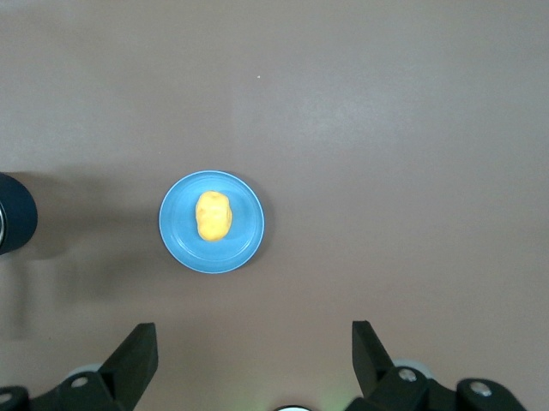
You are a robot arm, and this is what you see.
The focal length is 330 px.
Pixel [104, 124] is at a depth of 623 millimetres.
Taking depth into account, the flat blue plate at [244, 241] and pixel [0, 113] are 521 millimetres apart.
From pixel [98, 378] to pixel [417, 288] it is 666 millimetres.
